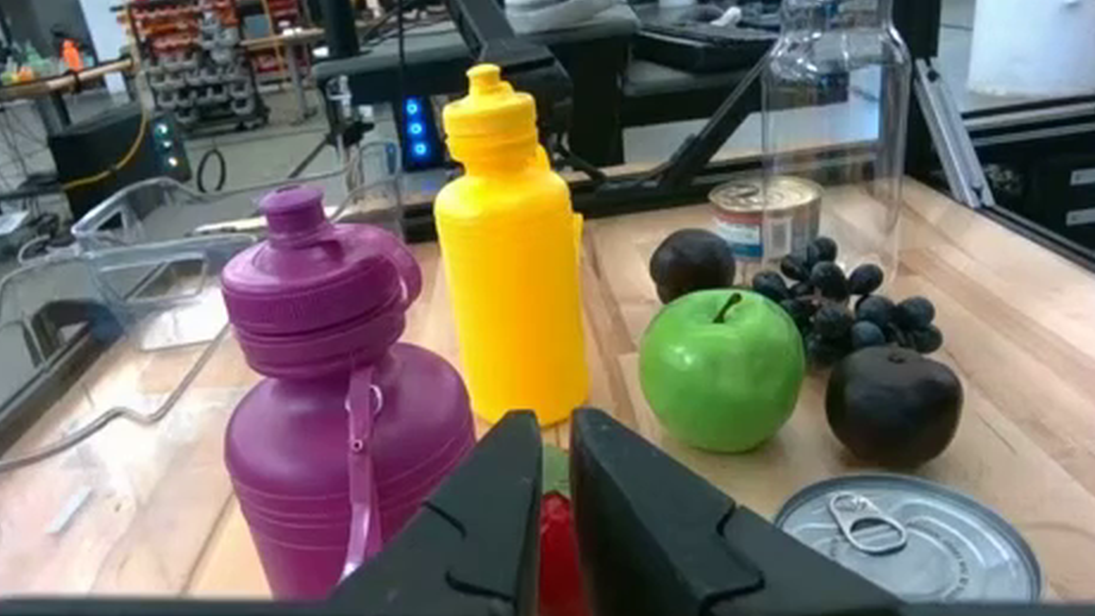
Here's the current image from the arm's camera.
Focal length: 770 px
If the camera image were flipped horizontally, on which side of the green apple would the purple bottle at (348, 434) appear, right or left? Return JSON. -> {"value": "right"}
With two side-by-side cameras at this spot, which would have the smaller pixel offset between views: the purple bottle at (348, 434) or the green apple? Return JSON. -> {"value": "the green apple"}
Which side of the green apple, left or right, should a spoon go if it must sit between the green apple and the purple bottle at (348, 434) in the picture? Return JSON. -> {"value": "left"}
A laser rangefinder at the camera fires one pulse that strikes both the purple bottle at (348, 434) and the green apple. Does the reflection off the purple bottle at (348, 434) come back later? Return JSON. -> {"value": "no"}
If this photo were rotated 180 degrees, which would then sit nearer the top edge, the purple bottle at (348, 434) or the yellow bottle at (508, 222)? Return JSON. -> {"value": "the purple bottle"}
